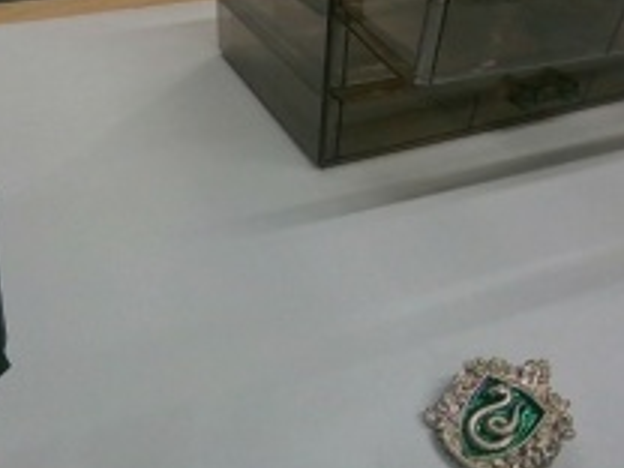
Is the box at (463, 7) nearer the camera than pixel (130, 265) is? Yes
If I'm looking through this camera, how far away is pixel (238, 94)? 13.4 inches
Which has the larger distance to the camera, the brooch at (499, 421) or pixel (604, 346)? Pixel (604, 346)
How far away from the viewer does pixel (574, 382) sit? 8.4 inches
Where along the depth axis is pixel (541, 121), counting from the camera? 13.3 inches
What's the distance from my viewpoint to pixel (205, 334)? 8.6 inches
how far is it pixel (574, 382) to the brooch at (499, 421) 1.6 inches
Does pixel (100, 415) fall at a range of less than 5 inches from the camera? No
